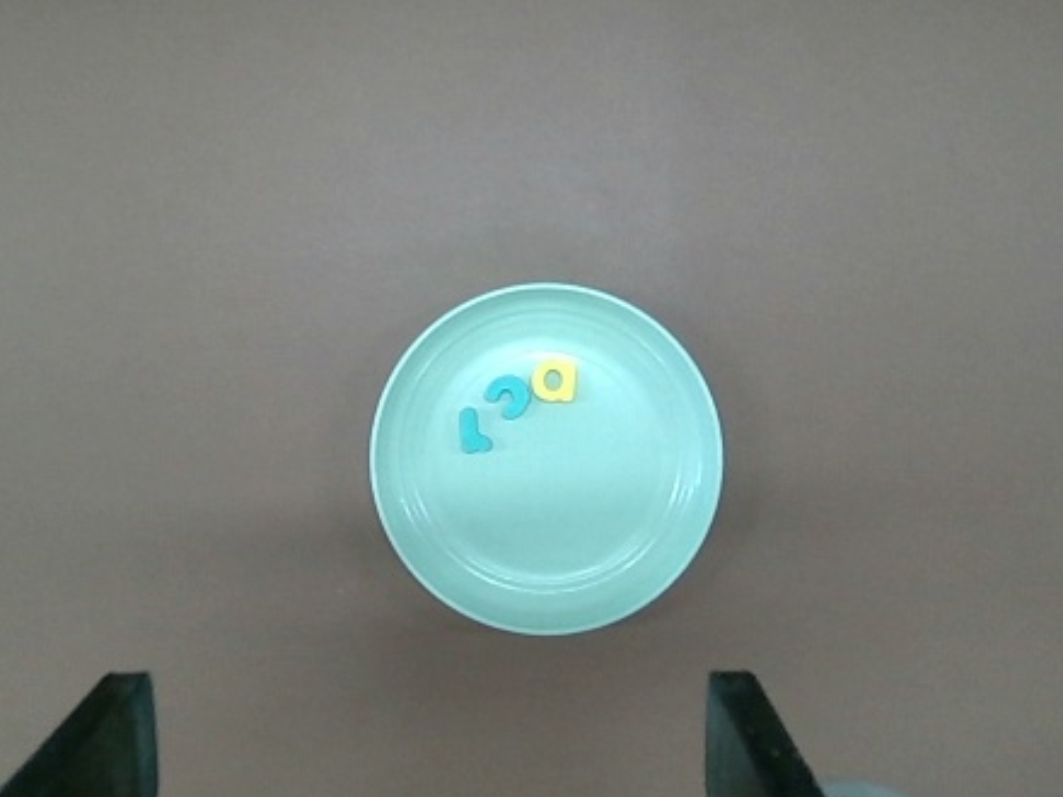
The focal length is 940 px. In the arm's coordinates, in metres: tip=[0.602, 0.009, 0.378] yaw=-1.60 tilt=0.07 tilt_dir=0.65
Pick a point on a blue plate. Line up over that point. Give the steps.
Blue plate: at (547, 431)
Going straight down, the gripper lands at: (503, 421)
Error right in the image ≈ 0.025 m
Error up in the image ≈ -0.006 m
Image right, in the arm's axes = (cos(yaw), sin(yaw)) = (cos(-1.60), sin(-1.60)) = (-0.029, -1.000)
Image up, in the arm's axes = (-sin(yaw), cos(yaw)) = (1.000, -0.029)
Move = error right × image right + error up × image up = 0.025 × (-0.029, -1.000) + (-0.006) × (1.000, -0.029) = (-0.007, -0.025) m
New position = tip + move = (0.602, 0.009) + (-0.007, -0.025) = (0.595, -0.016) m
Length of the move = √((-0.007)² + (-0.025)²) = 0.026 m
Lined up already (within 0.02 m)? 0.026 ≥ 0.02, so no
